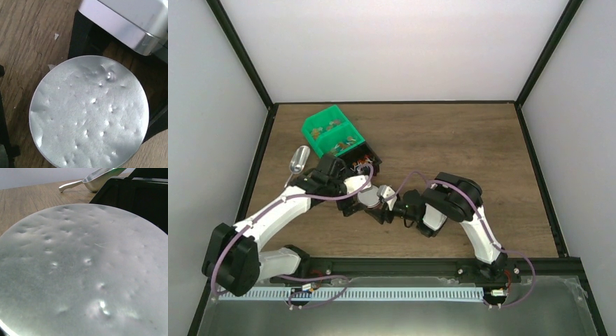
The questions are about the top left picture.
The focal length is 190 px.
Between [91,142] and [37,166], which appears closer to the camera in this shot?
[91,142]

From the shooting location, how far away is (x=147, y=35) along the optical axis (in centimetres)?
10.1

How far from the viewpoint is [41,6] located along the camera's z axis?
0.759 feet

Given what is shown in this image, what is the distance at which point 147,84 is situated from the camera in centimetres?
19.3

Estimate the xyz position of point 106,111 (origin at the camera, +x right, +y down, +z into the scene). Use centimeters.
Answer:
(1.5, 1.9, 12.6)

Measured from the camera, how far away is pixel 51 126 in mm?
127

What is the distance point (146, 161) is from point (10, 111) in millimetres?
152

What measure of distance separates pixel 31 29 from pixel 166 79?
164 millimetres

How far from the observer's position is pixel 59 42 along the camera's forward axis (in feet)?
0.712

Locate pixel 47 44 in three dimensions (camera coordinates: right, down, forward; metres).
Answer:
(-0.042, -0.046, 0.218)

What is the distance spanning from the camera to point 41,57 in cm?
21.6

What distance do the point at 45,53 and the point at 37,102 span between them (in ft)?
0.320

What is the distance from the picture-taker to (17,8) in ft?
0.771

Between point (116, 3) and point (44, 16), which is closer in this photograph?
point (116, 3)

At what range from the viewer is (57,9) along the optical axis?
0.227 m

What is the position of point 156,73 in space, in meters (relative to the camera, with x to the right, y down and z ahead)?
(0.078, -0.012, 0.194)

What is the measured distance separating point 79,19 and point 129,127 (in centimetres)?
9.1

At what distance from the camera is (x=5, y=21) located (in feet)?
0.764

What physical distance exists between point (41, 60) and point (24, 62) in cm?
2.1

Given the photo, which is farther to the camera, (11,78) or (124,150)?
(11,78)

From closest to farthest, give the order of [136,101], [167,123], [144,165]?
[136,101]
[167,123]
[144,165]

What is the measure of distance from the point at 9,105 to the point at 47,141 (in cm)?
10.2

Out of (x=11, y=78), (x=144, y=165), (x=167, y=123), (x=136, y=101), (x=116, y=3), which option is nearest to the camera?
(x=116, y=3)
